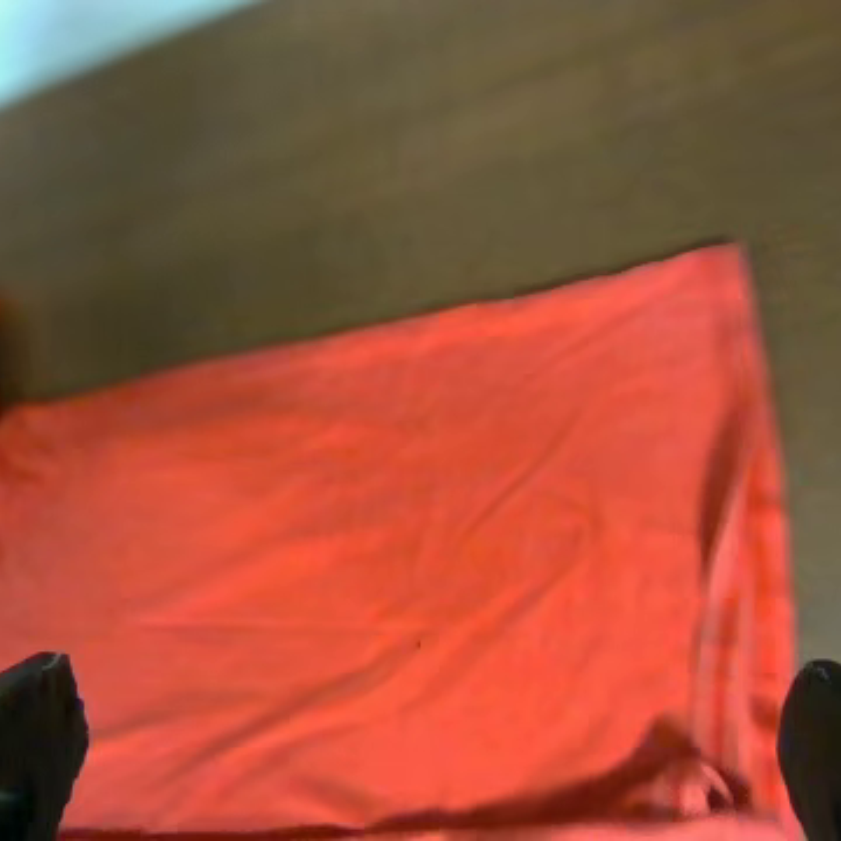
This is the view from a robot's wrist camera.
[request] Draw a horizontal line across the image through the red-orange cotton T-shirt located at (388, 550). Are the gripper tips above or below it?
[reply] below
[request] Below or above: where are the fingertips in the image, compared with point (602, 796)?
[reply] above
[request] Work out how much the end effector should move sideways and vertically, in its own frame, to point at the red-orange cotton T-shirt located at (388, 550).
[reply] 23 millimetres to the left, 141 millimetres down
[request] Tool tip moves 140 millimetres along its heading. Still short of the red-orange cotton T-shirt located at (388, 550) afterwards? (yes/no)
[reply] yes
